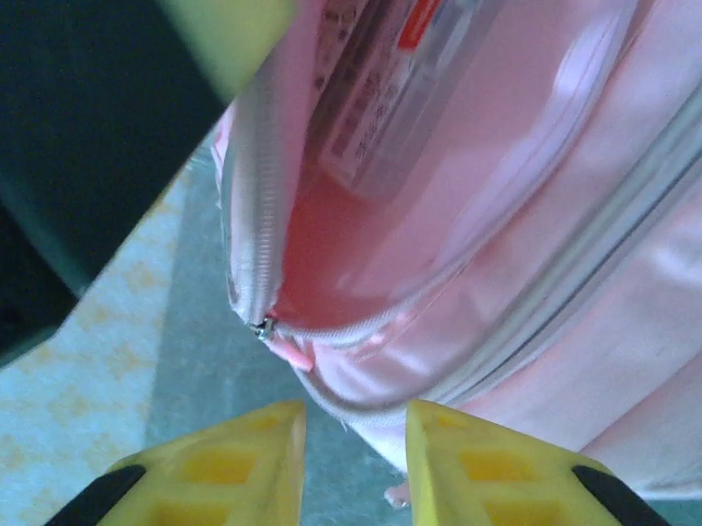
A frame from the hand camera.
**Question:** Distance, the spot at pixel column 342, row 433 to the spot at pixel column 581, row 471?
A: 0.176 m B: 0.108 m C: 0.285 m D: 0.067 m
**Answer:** C

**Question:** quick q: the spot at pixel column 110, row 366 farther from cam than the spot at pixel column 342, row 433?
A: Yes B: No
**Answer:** A

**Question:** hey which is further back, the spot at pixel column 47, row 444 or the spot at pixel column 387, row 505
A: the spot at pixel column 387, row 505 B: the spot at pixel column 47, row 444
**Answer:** B

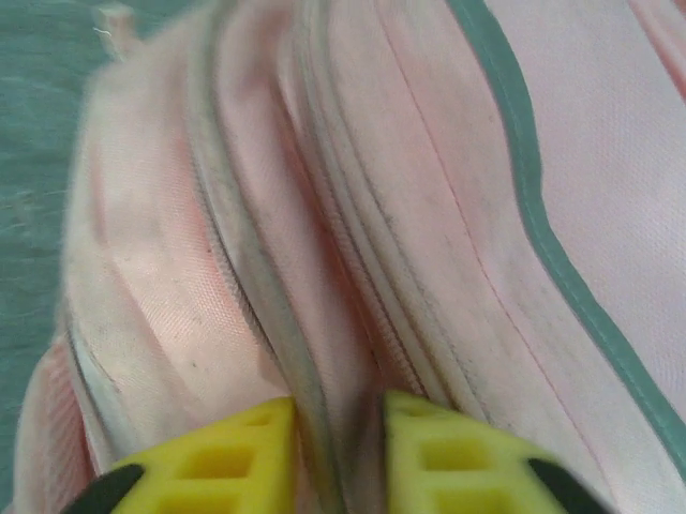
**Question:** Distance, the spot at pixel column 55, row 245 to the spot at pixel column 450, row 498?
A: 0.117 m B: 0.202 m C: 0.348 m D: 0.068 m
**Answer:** B

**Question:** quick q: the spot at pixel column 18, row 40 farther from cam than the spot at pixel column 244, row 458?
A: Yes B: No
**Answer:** A

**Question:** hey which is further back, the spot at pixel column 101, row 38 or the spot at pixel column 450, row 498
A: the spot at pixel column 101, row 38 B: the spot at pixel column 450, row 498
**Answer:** A

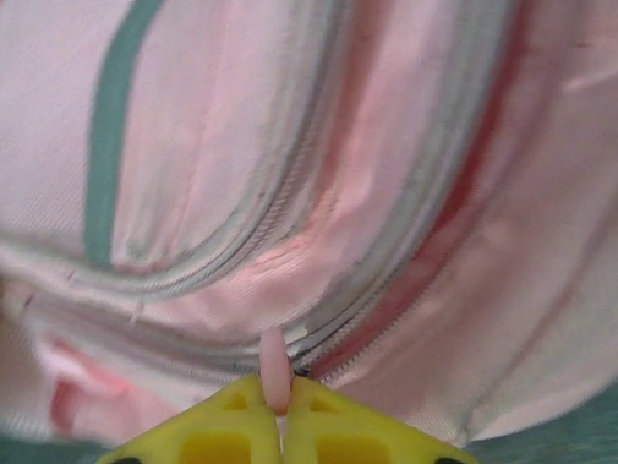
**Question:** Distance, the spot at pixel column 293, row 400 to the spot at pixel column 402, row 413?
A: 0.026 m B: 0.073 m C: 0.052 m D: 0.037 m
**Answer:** B

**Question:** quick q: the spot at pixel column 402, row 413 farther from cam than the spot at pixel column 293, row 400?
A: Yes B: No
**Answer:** A

